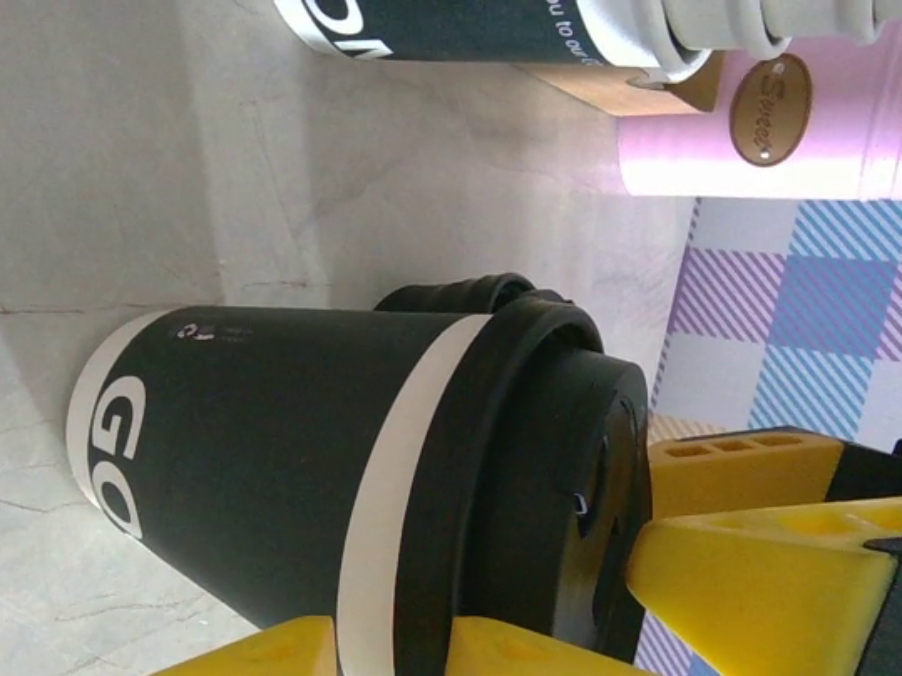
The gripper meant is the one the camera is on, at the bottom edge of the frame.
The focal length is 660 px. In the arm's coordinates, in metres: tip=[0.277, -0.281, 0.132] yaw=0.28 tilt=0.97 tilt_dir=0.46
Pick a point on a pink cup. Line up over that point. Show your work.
Pink cup: pixel (872, 91)
Where the gripper would land: (390, 650)
Gap right in the image ≈ 0.381 m
Gap up in the image ≈ 0.111 m
Image right, in the arm's axes = (cos(yaw), sin(yaw)) = (cos(0.28), sin(0.28)) = (0.961, 0.276)
Image up, in the arm's axes = (-sin(yaw), cos(yaw)) = (-0.276, 0.961)
Move = gap right × image right + gap up × image up = 0.381 × (0.961, 0.276) + 0.111 × (-0.276, 0.961) = (0.336, 0.212) m
Target = tip + move = (0.277, -0.281) + (0.336, 0.212) = (0.613, -0.069) m
Distance to move = √(0.336² + 0.212²) = 0.397 m
Lined up already (within 0.02 m)? 0.397 ≥ 0.02, so no
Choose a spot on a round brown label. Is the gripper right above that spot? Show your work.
Round brown label: pixel (772, 101)
Where the gripper would land: (390, 650)
Gap right in the image ≈ 0.382 m
Gap up in the image ≈ 0.110 m
Image right, in the arm's axes = (cos(yaw), sin(yaw)) = (cos(0.28), sin(0.28)) = (0.961, 0.276)
Image up, in the arm's axes = (-sin(yaw), cos(yaw)) = (-0.276, 0.961)
Move = gap right × image right + gap up × image up = 0.382 × (0.961, 0.276) + 0.110 × (-0.276, 0.961) = (0.337, 0.211) m
Target = tip + move = (0.277, -0.281) + (0.337, 0.211) = (0.614, -0.070) m
Distance to move = √(0.337² + 0.211²) = 0.398 m
Lined up (within 0.02 m)? 0.398 ≥ 0.02, so no
